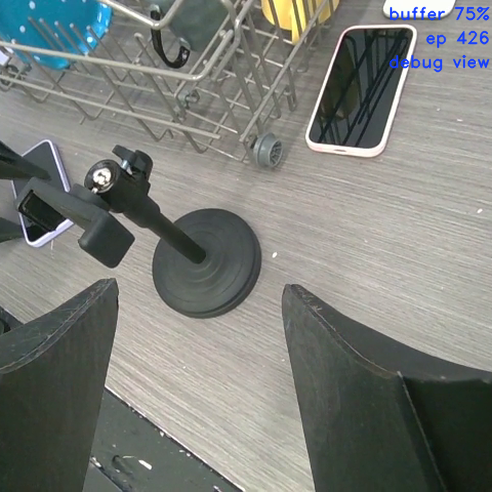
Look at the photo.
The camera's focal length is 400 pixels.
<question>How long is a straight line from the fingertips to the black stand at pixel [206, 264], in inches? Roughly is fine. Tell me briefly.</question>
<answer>9 inches in a straight line.</answer>
